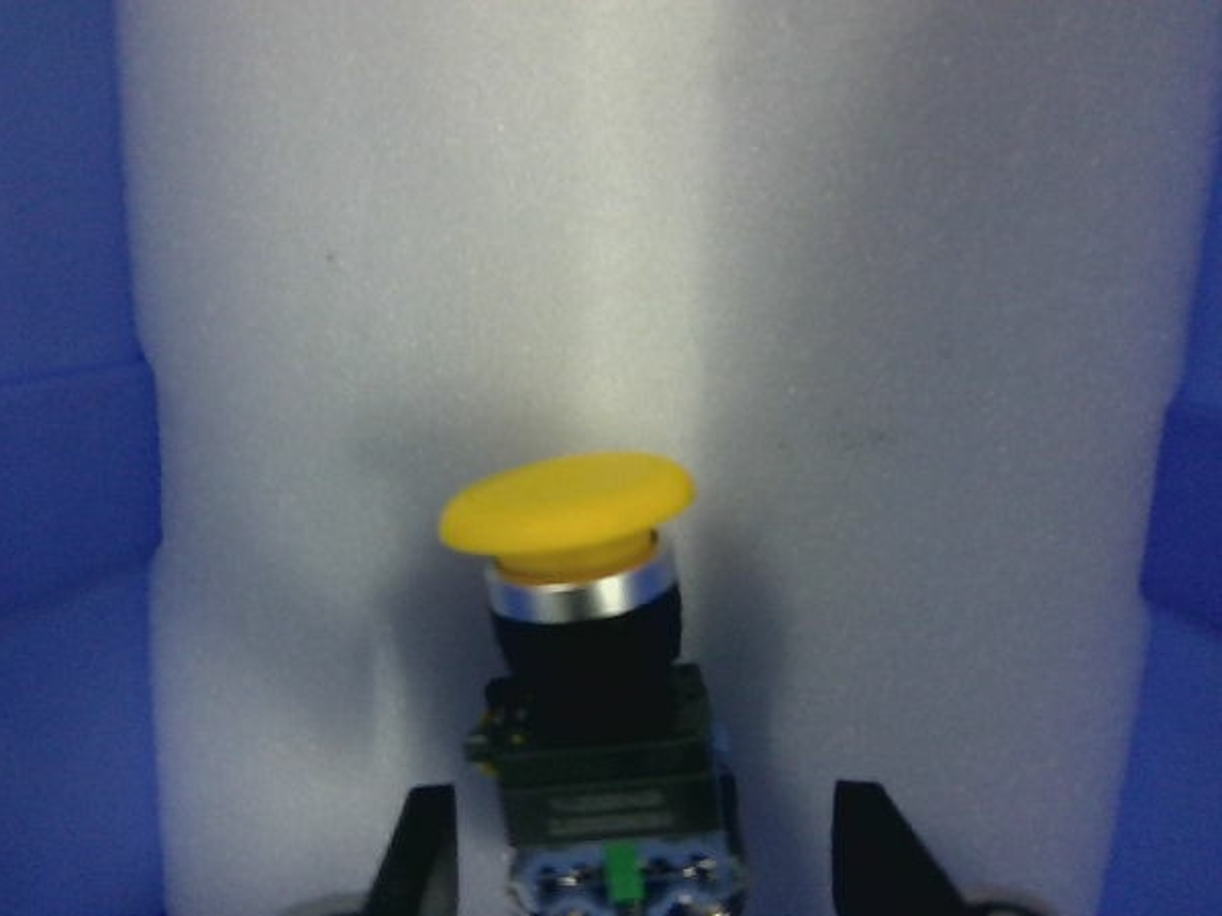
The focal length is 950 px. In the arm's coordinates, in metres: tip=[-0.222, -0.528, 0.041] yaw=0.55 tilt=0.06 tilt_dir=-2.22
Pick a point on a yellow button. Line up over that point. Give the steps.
Yellow button: pixel (570, 615)
Where the gripper would land: (643, 831)
Gap right in the image ≈ -0.010 m
Gap up in the image ≈ 0.043 m
Image right, in the arm's axes = (cos(yaw), sin(yaw)) = (cos(0.55), sin(0.55)) = (0.853, 0.523)
Image up, in the arm's axes = (-sin(yaw), cos(yaw)) = (-0.523, 0.853)
Move = gap right × image right + gap up × image up = -0.010 × (0.853, 0.523) + 0.043 × (-0.523, 0.853) = (-0.031, 0.031) m
Target = tip + move = (-0.222, -0.528) + (-0.031, 0.031) = (-0.253, -0.497) m
Length of the move = √((-0.031)² + 0.031²) = 0.044 m
Lined up to begin with (within 0.02 m)? 0.044 ≥ 0.02, so no
